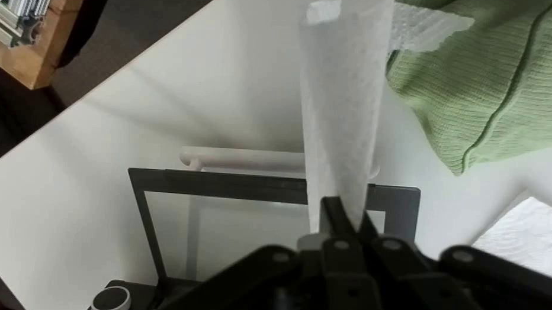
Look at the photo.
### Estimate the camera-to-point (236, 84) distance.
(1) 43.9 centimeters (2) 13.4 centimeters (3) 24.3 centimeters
(1)

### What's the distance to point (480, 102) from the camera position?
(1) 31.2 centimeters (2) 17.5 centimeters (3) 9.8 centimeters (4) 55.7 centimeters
(1)

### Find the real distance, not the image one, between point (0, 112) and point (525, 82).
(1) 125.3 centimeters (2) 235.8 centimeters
(1)

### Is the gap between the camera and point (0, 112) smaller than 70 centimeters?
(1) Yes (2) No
(2)

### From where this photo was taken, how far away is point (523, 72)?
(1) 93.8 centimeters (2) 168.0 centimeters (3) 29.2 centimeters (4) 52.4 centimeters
(3)

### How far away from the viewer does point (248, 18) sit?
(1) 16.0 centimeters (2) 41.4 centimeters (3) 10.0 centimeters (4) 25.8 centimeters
(2)

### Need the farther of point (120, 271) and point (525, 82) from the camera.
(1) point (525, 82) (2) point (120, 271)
(2)

